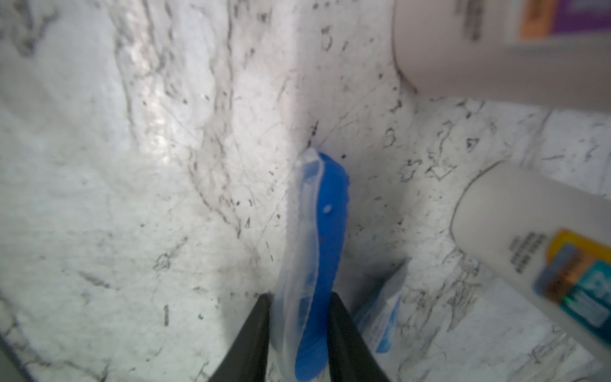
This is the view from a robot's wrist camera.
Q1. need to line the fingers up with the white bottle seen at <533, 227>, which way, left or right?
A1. Right, as far as I can tell.

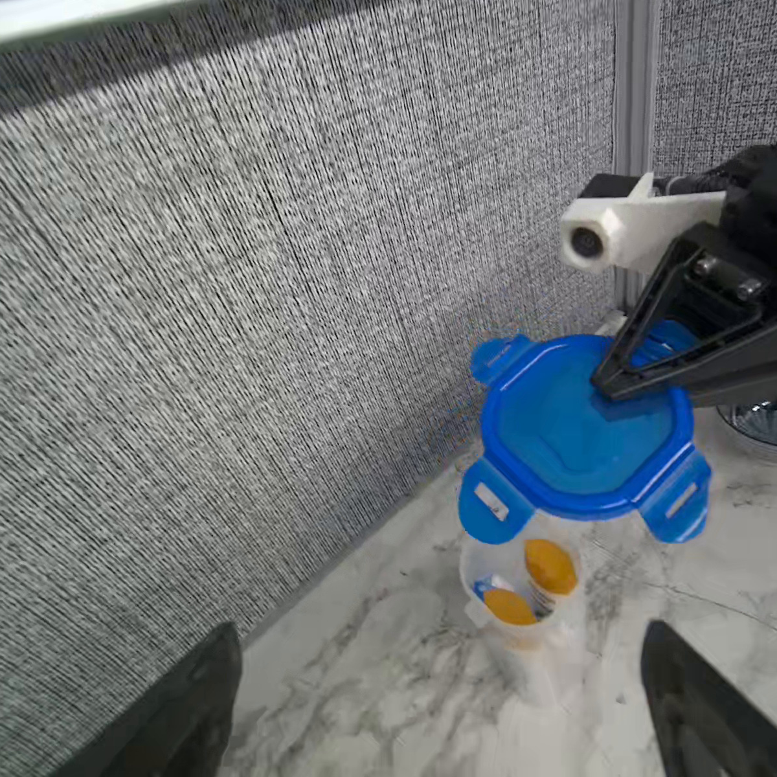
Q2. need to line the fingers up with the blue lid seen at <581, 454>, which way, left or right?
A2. Right, as far as I can tell.

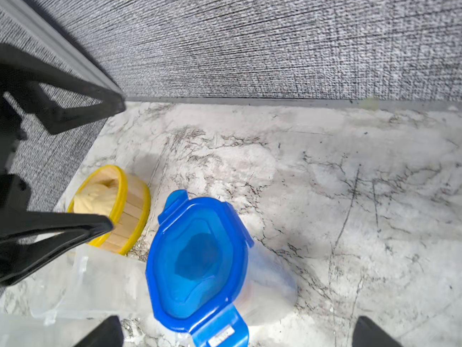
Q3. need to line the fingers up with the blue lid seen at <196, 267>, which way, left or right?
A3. Left, as far as I can tell.

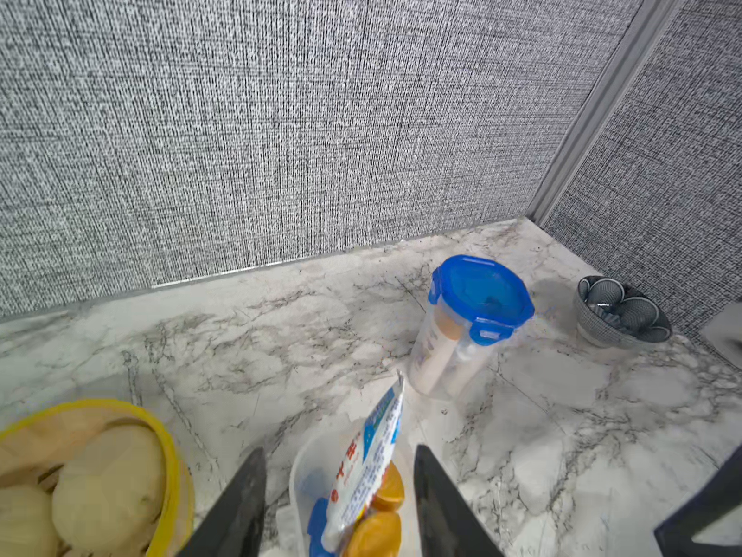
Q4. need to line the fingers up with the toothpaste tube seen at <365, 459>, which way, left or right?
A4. Right, as far as I can tell.

